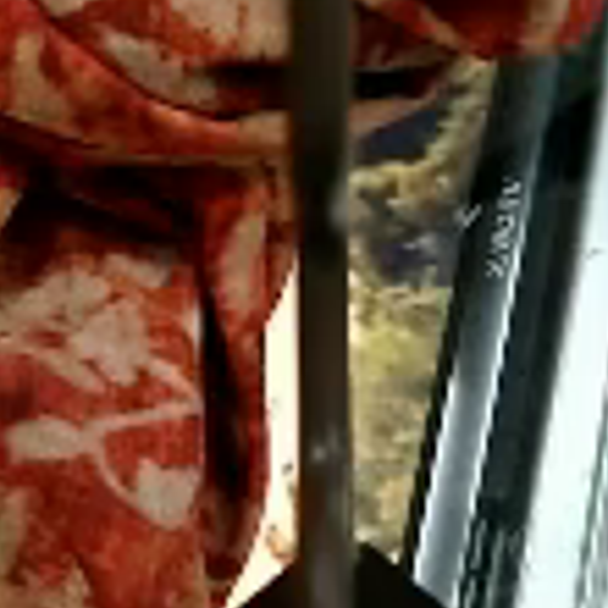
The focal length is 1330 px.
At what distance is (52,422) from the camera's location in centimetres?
25.5

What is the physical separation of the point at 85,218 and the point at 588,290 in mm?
139

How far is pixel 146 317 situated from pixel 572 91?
15.9cm

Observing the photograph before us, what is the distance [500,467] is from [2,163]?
0.482 feet

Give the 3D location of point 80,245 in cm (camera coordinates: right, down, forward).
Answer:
(-5.0, -1.3, 29.9)

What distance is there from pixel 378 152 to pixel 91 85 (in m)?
0.121

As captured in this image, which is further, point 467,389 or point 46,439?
point 467,389

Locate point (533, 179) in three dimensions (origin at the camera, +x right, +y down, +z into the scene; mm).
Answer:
(63, -34, 370)

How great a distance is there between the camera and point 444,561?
33.0 centimetres

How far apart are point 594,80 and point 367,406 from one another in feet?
0.399

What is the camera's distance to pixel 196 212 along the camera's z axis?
305mm

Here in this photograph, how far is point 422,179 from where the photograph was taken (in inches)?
14.31

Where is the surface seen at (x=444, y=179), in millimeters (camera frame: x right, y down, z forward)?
(38, -34, 365)

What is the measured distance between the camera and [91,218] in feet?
1.004

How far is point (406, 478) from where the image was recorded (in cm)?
33.6

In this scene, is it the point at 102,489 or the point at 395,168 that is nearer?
the point at 102,489

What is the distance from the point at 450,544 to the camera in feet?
1.088

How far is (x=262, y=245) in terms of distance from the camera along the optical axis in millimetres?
312

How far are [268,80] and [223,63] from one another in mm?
11

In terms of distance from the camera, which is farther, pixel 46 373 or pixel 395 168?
pixel 395 168

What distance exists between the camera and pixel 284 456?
1.039 feet
